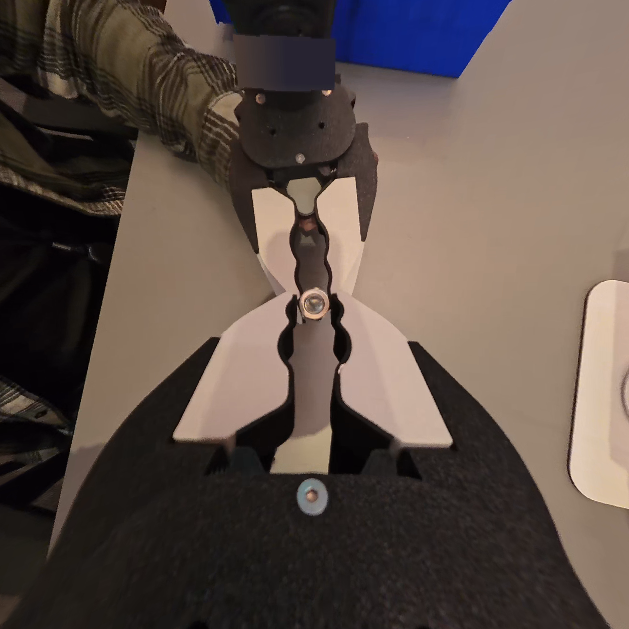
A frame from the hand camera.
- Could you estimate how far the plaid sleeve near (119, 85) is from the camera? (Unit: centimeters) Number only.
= 25.4
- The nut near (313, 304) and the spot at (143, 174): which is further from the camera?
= spot at (143, 174)
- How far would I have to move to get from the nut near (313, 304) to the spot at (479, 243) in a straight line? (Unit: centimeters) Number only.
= 24.9
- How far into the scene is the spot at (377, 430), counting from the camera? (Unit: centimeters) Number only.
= 6.5
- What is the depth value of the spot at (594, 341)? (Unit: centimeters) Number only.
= 27.7
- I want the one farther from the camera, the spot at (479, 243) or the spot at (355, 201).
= spot at (479, 243)
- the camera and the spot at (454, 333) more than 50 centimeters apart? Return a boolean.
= false
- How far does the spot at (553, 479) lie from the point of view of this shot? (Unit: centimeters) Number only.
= 26.5
